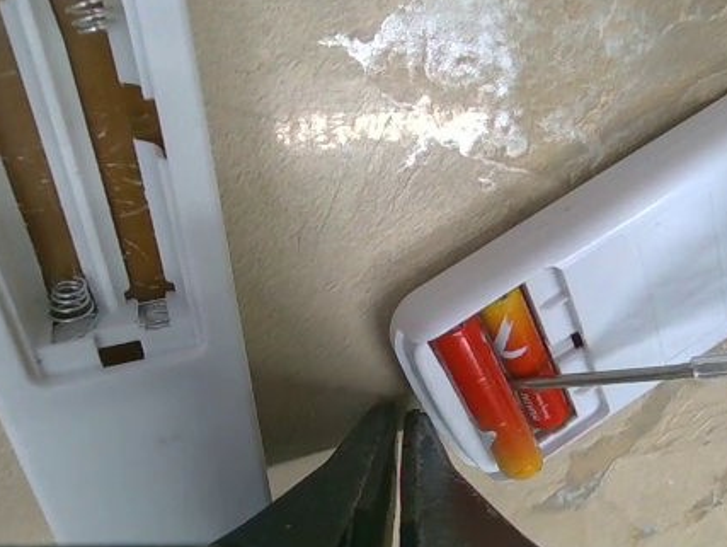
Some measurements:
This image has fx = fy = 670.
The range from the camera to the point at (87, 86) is 9.1 centimeters.
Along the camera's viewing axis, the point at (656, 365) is 14.0 centimeters out.
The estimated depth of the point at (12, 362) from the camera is 9.5 centimeters.
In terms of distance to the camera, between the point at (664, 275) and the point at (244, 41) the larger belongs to the point at (664, 275).
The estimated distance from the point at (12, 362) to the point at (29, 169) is 2.6 centimeters.
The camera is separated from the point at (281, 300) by 12.7 centimeters.
